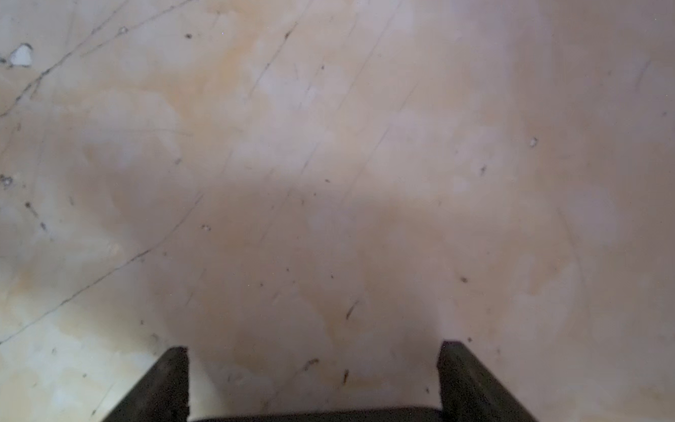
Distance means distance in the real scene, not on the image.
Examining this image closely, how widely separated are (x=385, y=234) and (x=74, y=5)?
11.1 cm

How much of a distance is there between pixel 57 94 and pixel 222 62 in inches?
2.02

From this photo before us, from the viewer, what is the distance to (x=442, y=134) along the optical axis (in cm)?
9.7

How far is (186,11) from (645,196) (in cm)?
13.8

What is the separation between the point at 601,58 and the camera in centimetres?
9.4

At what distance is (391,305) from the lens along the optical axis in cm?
10.5

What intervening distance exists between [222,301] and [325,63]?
7.3cm

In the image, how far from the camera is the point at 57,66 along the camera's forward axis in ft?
0.30

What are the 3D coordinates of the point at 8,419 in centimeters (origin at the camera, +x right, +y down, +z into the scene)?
(-10.8, 6.4, 11.0)

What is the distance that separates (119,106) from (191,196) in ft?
0.11

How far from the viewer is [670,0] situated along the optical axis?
0.09 m

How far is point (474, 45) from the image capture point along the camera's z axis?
0.305 feet

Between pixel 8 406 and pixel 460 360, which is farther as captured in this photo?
pixel 8 406

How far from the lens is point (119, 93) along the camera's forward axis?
9.4cm

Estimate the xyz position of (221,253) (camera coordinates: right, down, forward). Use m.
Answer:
(-0.035, 0.012, 0.102)

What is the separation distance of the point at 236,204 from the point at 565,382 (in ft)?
0.36

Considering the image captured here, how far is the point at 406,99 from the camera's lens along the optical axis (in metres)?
0.10

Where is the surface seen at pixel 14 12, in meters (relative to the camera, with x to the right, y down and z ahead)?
(-0.096, -0.055, 0.089)

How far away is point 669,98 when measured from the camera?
96mm
